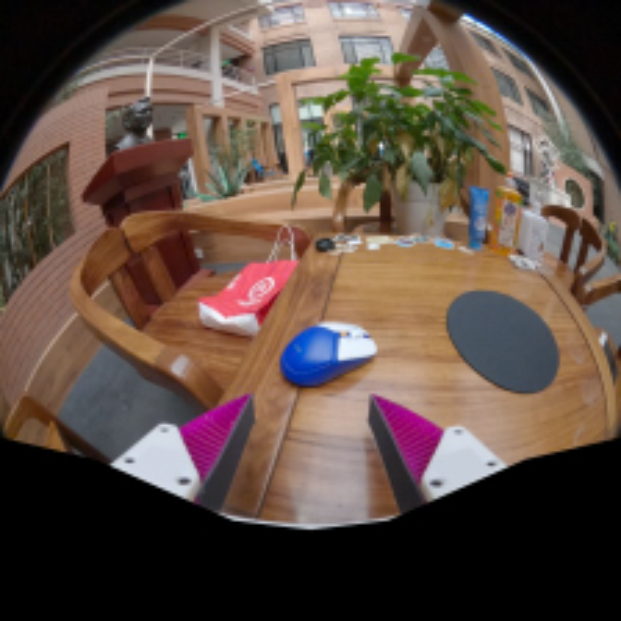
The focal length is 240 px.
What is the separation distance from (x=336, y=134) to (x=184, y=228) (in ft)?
2.717

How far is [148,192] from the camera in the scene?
3.353ft

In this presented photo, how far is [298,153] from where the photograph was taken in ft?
12.544

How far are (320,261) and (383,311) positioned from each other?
0.198 metres

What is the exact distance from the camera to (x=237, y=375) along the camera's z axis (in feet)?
0.879

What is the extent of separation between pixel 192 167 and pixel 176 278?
16.665ft

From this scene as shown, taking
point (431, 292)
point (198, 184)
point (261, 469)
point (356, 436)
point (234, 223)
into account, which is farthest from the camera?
point (198, 184)

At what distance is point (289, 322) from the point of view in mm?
338

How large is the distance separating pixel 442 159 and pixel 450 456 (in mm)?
1051

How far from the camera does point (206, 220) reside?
0.799 meters

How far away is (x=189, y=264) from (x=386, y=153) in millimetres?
1447

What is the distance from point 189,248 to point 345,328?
1.614 m

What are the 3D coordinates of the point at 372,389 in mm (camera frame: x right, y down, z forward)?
(64, 82, 236)

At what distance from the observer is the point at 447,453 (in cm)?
7.7

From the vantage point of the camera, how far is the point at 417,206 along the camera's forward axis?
847 millimetres

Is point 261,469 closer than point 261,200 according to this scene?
Yes

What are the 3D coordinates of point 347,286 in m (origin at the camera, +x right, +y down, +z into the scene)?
(0.062, -0.038, 0.401)

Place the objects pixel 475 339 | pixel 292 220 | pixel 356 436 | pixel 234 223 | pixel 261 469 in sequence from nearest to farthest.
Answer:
pixel 261 469
pixel 356 436
pixel 475 339
pixel 234 223
pixel 292 220

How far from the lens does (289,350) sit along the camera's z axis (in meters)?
0.252

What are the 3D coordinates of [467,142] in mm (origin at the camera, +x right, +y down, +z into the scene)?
(555, -593, 554)

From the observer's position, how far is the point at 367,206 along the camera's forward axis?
33.10 inches

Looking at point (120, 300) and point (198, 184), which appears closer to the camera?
point (120, 300)

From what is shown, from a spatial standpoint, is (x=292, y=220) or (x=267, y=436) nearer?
(x=267, y=436)
